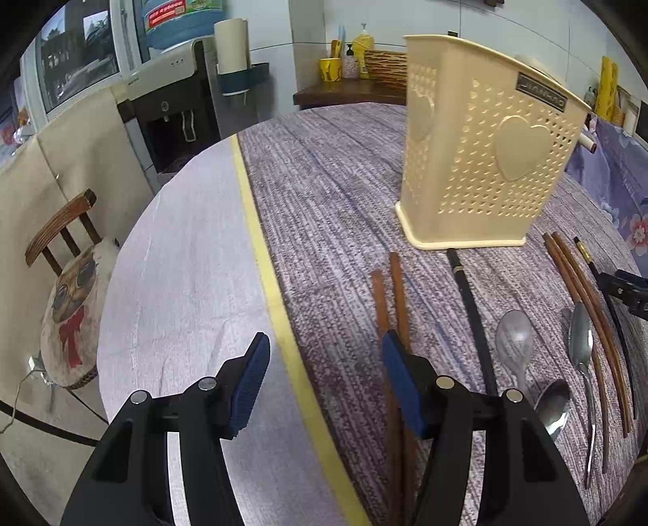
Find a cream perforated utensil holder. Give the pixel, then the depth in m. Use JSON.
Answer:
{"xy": [482, 162], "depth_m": 0.121}

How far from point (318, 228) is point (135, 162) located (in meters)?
0.817

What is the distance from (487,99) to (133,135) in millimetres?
930

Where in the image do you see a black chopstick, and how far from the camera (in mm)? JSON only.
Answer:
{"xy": [472, 304], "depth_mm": 149}

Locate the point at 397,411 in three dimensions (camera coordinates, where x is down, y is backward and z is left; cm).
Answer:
(7.5, -11.4, -3.9)

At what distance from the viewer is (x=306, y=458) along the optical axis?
10.0 centimetres

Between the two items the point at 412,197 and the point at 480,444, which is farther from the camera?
the point at 412,197

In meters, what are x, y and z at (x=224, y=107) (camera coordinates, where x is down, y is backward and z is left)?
(-0.469, -0.554, 0.286)

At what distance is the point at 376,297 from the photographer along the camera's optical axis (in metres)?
0.159

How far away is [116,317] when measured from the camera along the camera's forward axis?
0.509 feet

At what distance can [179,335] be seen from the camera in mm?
146

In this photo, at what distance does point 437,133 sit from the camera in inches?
4.49

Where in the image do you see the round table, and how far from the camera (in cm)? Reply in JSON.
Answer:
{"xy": [182, 283], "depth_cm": 17.3}

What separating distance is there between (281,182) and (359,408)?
227 millimetres

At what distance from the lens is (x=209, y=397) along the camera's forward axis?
2.57 inches

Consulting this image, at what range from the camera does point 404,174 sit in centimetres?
18.4

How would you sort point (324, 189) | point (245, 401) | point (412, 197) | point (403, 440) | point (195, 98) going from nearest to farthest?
point (245, 401) → point (403, 440) → point (412, 197) → point (324, 189) → point (195, 98)

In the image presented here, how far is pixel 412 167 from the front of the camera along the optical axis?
6.40 inches

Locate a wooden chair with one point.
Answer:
(61, 231)

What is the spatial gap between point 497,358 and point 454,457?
0.376ft

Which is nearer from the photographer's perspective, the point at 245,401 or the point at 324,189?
the point at 245,401
